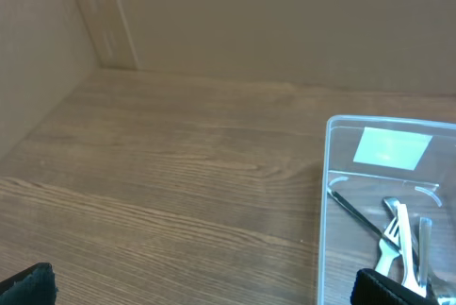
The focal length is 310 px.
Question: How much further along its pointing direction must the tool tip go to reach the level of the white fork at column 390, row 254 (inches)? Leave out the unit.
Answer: 8.5

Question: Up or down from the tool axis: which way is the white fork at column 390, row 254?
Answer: down

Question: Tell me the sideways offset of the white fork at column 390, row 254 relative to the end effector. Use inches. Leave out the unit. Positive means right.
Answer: 8.8

